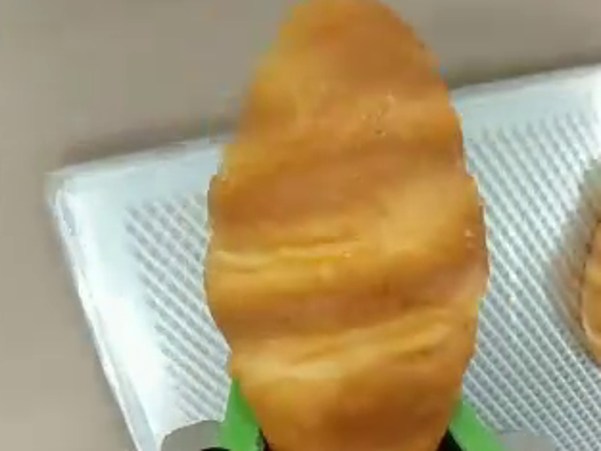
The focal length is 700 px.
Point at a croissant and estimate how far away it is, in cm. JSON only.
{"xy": [340, 271], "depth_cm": 10.9}
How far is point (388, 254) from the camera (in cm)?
10.9
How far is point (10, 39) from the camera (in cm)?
28.3
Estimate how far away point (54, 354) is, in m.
0.339
